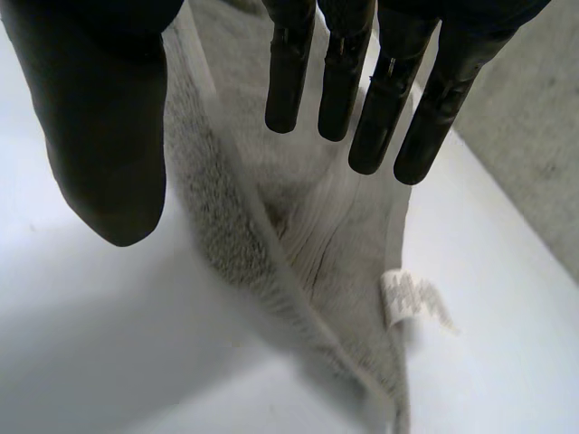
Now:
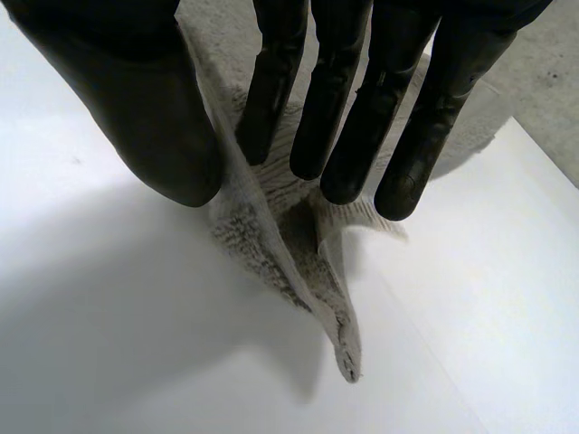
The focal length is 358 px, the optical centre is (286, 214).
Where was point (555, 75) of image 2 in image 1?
[553, 168]
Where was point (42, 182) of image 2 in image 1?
[10, 230]
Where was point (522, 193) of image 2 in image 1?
[518, 285]
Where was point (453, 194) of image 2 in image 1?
[445, 280]
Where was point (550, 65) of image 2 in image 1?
[549, 158]
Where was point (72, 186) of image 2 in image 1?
[42, 237]
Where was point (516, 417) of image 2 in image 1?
out of view
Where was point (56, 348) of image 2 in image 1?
out of view
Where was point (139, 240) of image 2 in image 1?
[101, 302]
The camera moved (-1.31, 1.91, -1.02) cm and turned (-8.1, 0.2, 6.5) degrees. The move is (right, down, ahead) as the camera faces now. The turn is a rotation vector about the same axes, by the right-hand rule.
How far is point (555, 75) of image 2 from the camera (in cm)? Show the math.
In image 1: (553, 168)
Lens distortion: small
With the camera's turn undone = (553, 168) rotated by (8.1, -0.2, -6.5) degrees = (550, 84)
Disparity in y = 84 - 75 = 9 px, too small to triangulate
Depth by eye ≈ 54.9 cm
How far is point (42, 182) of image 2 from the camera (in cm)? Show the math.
In image 1: (10, 230)
Lens distortion: small
With the camera's turn undone = (10, 230) rotated by (8.1, -0.2, -6.5) degrees = (9, 211)
Disparity in x = 9 - 42 = -33 px
Pixels from centre = 9 - 286 = -277 px
Depth = (focal length * move right - pixels from centre * move ahead) / disparity = (358 * (-1.31) - (-277) * (-1.02)) / (-33) = (-468.98 - 282.54) / (-33) = -751.52 / (-33) = 22.8 cm
